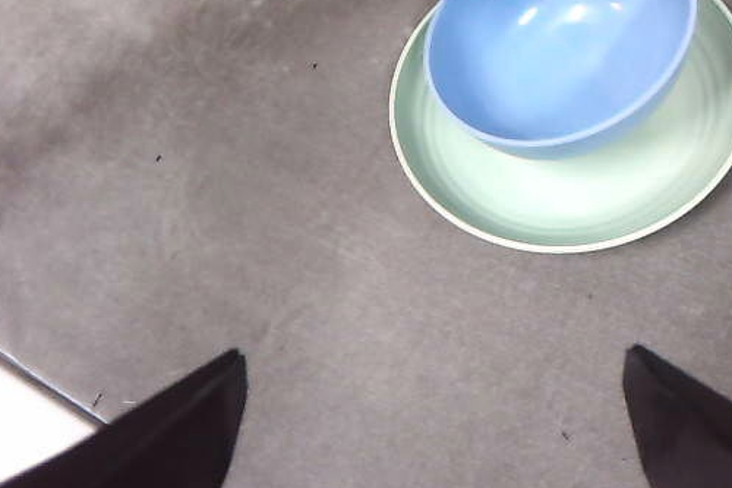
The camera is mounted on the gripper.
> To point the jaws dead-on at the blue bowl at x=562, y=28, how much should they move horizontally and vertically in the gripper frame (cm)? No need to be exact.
8 cm to the right; 3 cm up
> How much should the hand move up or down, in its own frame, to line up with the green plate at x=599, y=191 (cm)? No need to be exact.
5 cm down
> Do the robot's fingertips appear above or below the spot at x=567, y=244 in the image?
below
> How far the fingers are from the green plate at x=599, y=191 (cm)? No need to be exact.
26 cm
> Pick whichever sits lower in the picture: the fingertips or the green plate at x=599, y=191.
the fingertips
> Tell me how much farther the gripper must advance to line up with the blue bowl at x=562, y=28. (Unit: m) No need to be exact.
0.30 m
